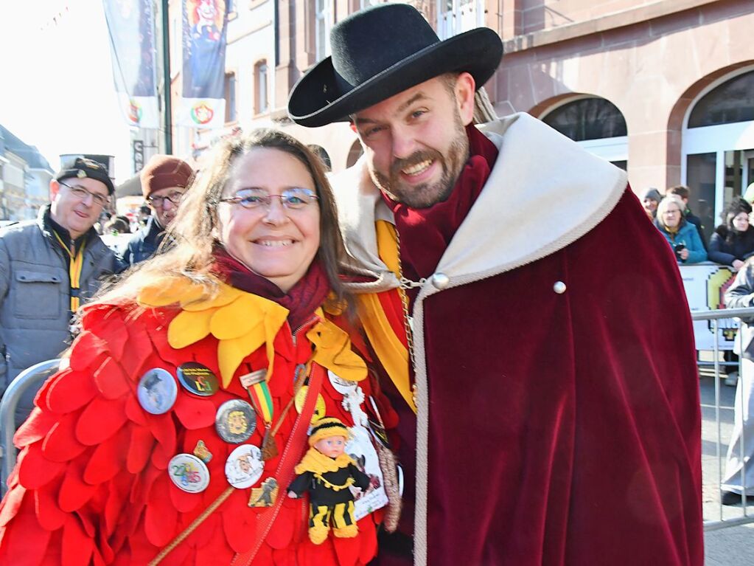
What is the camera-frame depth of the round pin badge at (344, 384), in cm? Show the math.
Edge pixels: (327, 373), (360, 388)
Real size across the view ≈ 9.1 cm
Size in pixels = √((360 − 327)² + (388 − 373)²) = 36 px
Focal length ≈ 670 px
Distance = focal length × real size ÷ size in pixels = 670 × 9.1 ÷ 36 = 169.4 cm
